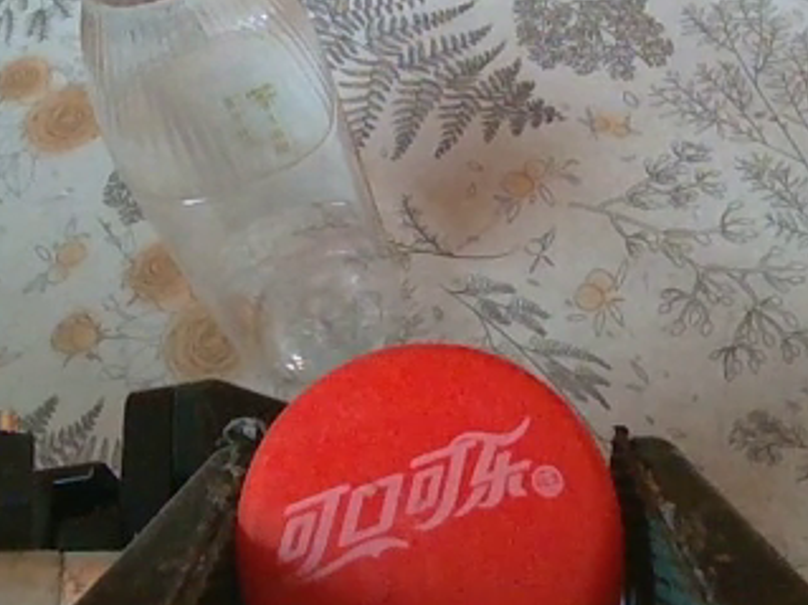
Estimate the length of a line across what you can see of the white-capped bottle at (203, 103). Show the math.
Physical size ≈ 6.0 cm
Edge pixels: (104, 140), (323, 60)
Size in the image = √((323 - 104)² + (140 - 60)²) = 233 px
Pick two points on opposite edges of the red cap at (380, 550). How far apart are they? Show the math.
Physical size ≈ 3.0 cm
Edge pixels: (236, 550), (624, 550)
Size in the image = 624 - 236 = 388 px
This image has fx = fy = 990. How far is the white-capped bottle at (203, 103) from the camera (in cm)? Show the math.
Depth = focal length × physical size / size in the image = 990 × 6.0 / 233 = 25.5 cm
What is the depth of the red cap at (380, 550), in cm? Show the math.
Depth = focal length × physical size / size in the image = 990 × 3.0 / 388 = 7.7 cm
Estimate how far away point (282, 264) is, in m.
0.303
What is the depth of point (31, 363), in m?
0.375
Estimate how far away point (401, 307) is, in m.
0.359
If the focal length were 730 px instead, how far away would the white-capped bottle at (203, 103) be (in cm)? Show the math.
Depth = focal length × physical size / size in the image = 730 × 6.0 / 233 = 18.8 cm
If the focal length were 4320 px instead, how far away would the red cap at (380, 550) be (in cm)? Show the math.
Depth = focal length × physical size / size in the image = 4320 × 3.0 / 388 = 33.4 cm
